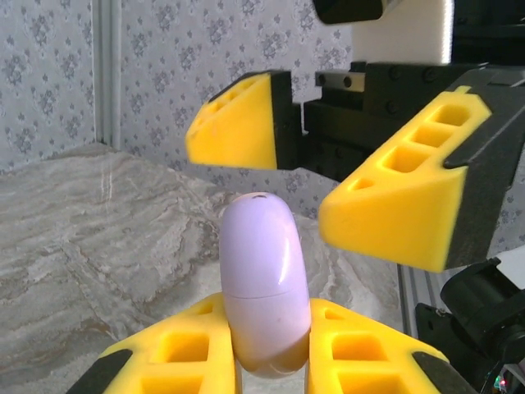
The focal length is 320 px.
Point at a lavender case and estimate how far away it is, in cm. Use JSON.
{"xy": [264, 287], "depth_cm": 6.8}
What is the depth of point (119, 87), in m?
0.748
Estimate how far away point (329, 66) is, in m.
0.604
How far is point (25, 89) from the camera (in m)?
0.578
